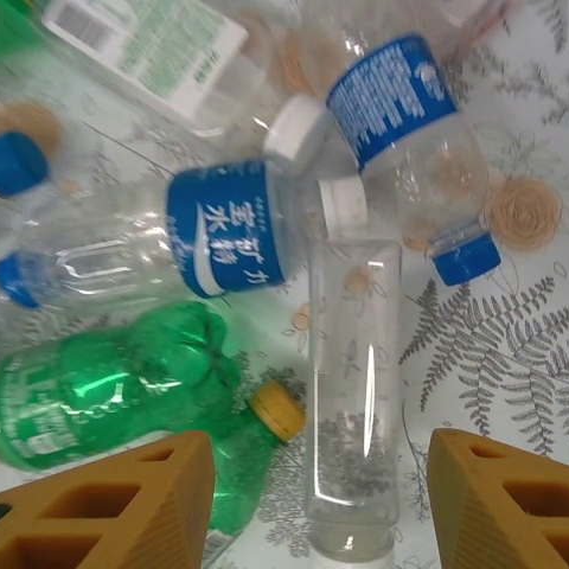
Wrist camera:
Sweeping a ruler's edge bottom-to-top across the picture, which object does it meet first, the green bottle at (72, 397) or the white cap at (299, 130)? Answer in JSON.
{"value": "the green bottle"}
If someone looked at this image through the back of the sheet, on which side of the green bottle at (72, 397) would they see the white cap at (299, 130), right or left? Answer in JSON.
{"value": "left"}
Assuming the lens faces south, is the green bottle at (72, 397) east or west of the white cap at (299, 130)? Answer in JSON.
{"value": "east"}
